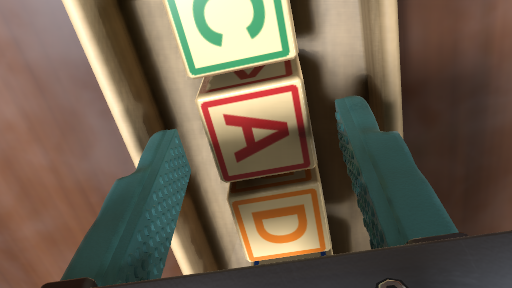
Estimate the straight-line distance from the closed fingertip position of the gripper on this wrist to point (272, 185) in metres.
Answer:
0.03

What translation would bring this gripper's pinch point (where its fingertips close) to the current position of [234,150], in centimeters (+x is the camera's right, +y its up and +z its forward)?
(-0.9, -0.5, 0.3)

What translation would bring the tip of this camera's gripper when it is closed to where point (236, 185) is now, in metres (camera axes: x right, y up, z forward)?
(-0.010, -0.021, 0.020)

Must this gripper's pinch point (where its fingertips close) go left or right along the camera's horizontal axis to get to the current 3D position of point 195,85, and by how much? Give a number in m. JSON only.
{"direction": "left", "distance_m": 0.029}

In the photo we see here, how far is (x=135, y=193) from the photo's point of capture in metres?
0.12

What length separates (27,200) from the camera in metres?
0.23

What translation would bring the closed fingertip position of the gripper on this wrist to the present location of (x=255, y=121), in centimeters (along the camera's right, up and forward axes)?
(-0.1, 0.6, -0.4)

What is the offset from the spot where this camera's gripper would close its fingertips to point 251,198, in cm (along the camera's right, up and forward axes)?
(-0.3, -2.5, 1.4)

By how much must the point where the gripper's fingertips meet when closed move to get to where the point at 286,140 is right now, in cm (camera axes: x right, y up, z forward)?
(1.0, -0.1, 0.0)

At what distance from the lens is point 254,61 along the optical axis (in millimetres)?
137

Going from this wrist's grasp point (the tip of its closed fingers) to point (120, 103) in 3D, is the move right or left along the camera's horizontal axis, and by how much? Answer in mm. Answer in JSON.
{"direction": "left", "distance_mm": 53}

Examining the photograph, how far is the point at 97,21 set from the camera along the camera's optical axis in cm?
14.6

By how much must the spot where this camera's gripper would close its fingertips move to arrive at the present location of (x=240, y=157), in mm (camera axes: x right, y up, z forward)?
(-7, -8, 4)

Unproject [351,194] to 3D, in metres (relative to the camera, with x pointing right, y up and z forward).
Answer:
(0.051, -0.027, 0.215)

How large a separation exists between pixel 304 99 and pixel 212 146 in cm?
4.0

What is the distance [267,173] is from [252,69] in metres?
0.04

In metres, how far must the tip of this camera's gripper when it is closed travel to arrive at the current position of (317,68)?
0.05

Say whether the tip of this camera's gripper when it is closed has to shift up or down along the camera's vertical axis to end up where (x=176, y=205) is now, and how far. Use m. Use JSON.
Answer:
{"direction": "down", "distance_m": 0.024}

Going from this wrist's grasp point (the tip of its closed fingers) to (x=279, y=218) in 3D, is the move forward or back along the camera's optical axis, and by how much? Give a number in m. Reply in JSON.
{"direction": "forward", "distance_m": 0.019}

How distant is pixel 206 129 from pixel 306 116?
0.124 feet
